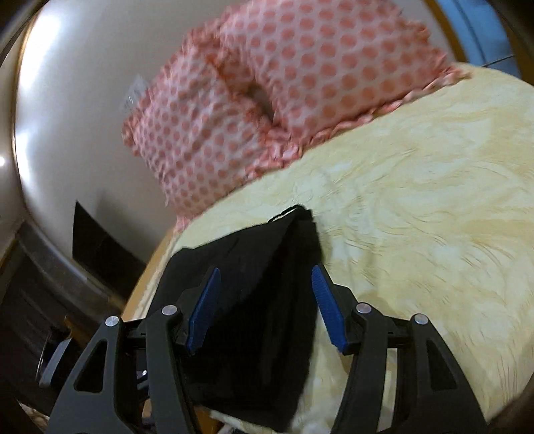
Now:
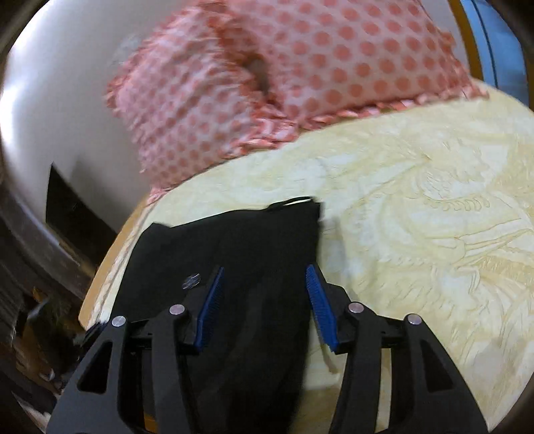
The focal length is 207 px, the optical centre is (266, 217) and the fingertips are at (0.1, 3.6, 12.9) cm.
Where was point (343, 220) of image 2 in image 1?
[344, 221]
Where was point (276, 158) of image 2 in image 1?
[285, 176]
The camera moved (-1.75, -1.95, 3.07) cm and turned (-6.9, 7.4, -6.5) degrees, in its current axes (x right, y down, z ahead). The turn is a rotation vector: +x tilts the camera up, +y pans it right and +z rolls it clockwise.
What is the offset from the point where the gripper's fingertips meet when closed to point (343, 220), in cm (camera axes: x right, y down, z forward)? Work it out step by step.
Match in image 1: (344, 221)
Lens distortion: small
Corrected for the turn = (344, 221) rotated by (6.9, -7.4, 6.5) degrees = (315, 203)
Disparity in x = 315 - 343 = -28 px
Pixels from centre = 315 - 266 = 49 px
Depth = (focal length * move right - pixels from centre * move ahead) / disparity = (207 * (-1.75) - 49 * 3.07) / (-28) = (-362.25 - 150.43) / (-28) = -512.68 / (-28) = 18.3 cm
Right of the camera ≈ 7.1 cm
Down from the camera ≈ 0.2 cm
Offset = (right, down, depth) - fingertips = (7.1, 0.2, 18.3) - (0.1, 3.6, 12.9) = (7.0, -3.4, 5.4) cm
Between the fingers? no
